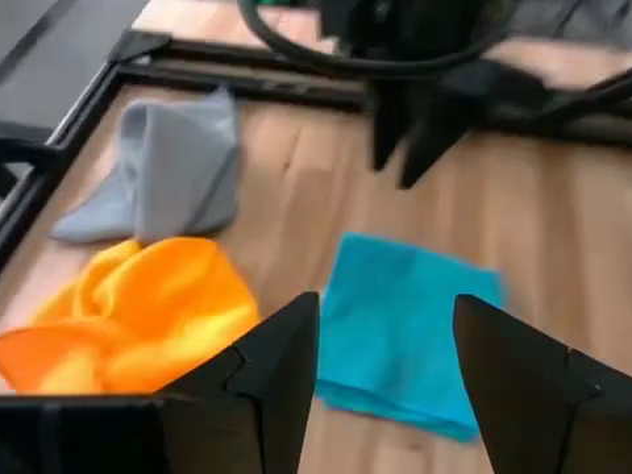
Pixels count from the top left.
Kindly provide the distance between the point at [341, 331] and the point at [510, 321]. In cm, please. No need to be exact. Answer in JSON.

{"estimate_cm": 27}

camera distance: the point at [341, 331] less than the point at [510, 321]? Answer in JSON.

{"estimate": false}

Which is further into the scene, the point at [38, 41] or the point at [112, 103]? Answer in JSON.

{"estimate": "point at [38, 41]"}

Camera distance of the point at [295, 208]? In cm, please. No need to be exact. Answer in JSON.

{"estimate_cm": 44}

